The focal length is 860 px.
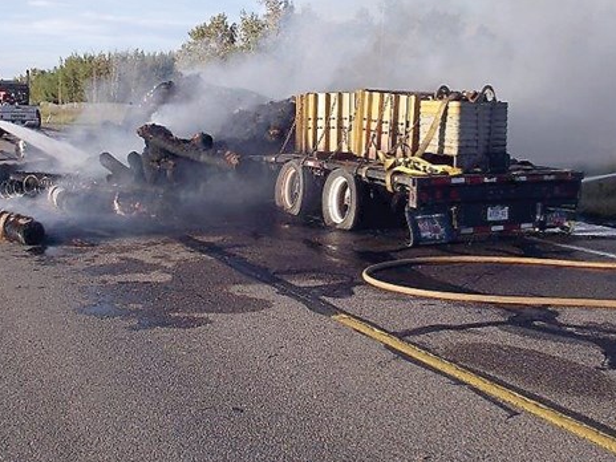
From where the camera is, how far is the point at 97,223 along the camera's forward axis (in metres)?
12.1

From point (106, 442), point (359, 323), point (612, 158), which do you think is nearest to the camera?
point (106, 442)

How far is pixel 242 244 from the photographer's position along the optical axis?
34.1ft

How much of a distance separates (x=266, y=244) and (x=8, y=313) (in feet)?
12.5

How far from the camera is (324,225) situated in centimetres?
1189

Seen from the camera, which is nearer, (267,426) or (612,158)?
(267,426)

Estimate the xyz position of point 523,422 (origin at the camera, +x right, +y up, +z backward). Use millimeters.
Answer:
(1140, -1013, -4555)

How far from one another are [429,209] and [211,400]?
17.3 ft

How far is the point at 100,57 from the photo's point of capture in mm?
65383

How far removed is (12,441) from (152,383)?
3.39 feet

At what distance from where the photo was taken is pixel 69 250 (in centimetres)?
1008

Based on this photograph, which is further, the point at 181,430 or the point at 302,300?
the point at 302,300

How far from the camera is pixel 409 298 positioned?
747cm

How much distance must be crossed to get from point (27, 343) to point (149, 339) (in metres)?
0.86

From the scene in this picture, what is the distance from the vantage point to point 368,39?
58.0 feet

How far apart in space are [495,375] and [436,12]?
45.2ft

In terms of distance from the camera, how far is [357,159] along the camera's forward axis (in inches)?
461

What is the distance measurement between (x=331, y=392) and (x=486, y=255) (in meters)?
4.94

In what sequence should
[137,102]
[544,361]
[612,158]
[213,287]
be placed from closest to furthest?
[544,361] → [213,287] → [137,102] → [612,158]

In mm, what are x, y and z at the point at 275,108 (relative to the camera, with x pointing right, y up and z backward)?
(-517, 1958, -13712)

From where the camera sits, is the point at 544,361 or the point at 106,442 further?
the point at 544,361

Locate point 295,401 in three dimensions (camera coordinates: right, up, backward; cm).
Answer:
(-7, -97, -494)

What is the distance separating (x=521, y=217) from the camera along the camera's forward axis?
33.8 ft
